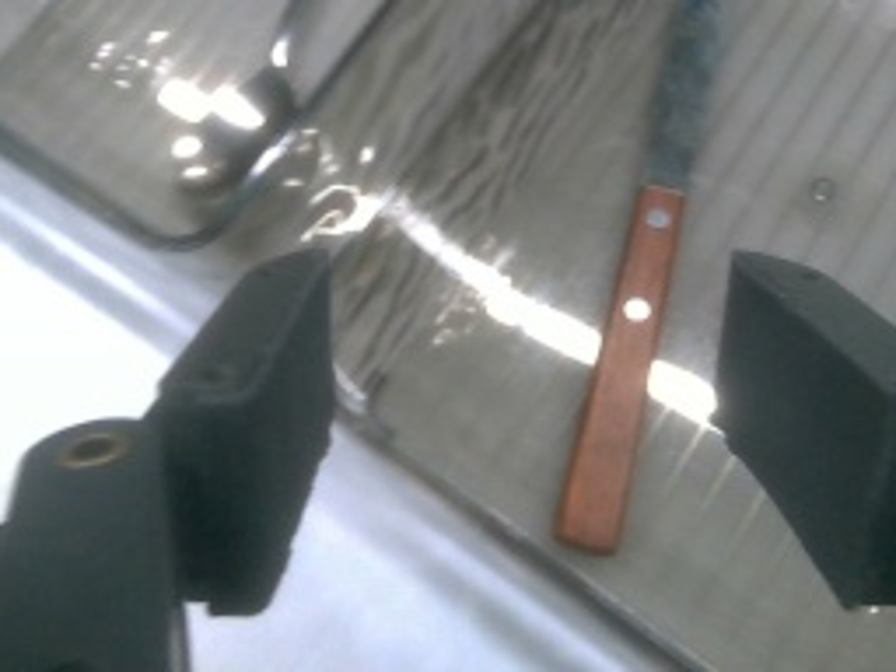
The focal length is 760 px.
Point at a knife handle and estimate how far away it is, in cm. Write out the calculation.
Location: (603, 449)
Edges: (584, 546), (656, 186)
Apparent span = √((656 − 584)² + (546 − 186)²) = 367 px
Physical span ≈ 9.9 cm
Depth = focal length × physical span ÷ apparent span = 760 × 9.9 ÷ 367 = 20.5 cm
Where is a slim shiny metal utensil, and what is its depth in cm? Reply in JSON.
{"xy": [243, 113], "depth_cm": 22.9}
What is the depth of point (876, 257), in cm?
21.2
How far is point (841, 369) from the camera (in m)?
0.075
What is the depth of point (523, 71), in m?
0.170
